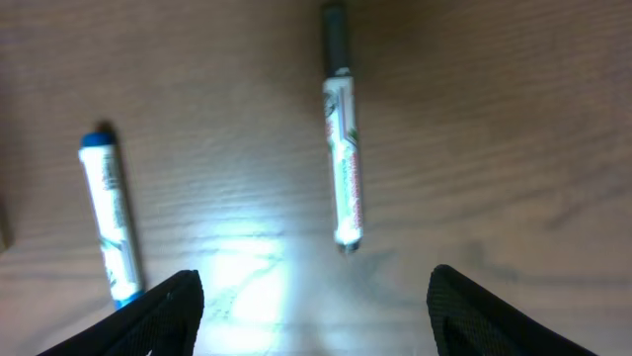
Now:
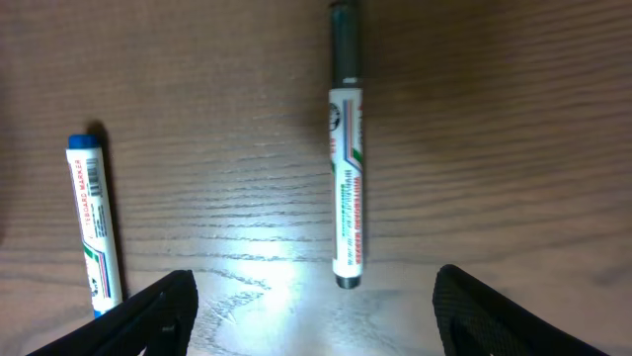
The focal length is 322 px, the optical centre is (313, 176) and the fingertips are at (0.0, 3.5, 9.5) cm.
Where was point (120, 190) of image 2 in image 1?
[134, 184]
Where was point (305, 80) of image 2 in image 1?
[300, 72]
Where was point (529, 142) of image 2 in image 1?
[491, 115]
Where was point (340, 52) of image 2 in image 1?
[332, 47]
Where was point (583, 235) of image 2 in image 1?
[536, 190]
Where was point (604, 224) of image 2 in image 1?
[552, 179]
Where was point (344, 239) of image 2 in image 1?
[343, 210]
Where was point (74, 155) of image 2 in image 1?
[89, 153]
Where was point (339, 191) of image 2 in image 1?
[338, 167]
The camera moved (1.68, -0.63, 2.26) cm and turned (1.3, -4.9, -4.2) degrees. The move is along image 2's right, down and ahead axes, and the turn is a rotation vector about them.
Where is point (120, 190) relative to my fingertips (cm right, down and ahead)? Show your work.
Same point in image 1: (134, 184)
Lens distortion: small
With the camera's turn undone = (134, 184) rotated by (-1.3, 4.9, 4.2) degrees = (168, 179)
Shift in x = 168 - 120 = 48 px
Pixels from centre = 168 - 313 = -145 px
Depth = (focal length * move right - pixels from centre * move ahead) / shift = (322 * 1.68 - (-145) * 2.26) / 48 = (540.96 - (-327.7)) / 48 = 868.66 / 48 = 18.1 cm
Right of the camera = (x - centre x) * depth / focal length = (120 - 313) * 18.1 / 322 = -10.8 cm
Down from the camera = (y - centre y) * depth / focal length = (190 - 176) * 18.1 / 322 = 0.8 cm
From the fingertips = (right, down, depth) - fingertips = (-10.8, 0.8, 18.1) - (0.0, 3.5, 9.5) = (-10.8, -2.7, 8.6) cm
Is that point where the fingertips would close? no
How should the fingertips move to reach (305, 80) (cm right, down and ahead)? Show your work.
Same point in image 1: (300, 72)
Lens distortion: small
With the camera's turn undone = (300, 72) rotated by (-1.3, 4.9, 4.2) degrees = (335, 80)
Shift in x = 335 - 305 = 30 px
Pixels from centre = 335 - 313 = 22 px
Depth = (focal length * move right - pixels from centre * move ahead) / shift = (322 * 1.68 - 22 * 2.26) / 30 = (540.96 - 49.72) / 30 = 491.24 / 30 = 16.4 cm
Right of the camera = (x - centre x) * depth / focal length = (305 - 313) * 16.4 / 322 = -0.4 cm
Down from the camera = (y - centre y) * depth / focal length = (80 - 176) * 16.4 / 322 = -4.9 cm
From the fingertips = (right, down, depth) - fingertips = (-0.4, -4.9, 16.4) - (0.0, 3.5, 9.5) = (-0.4, -8.4, 6.9) cm
Is that point where the fingertips would close? no
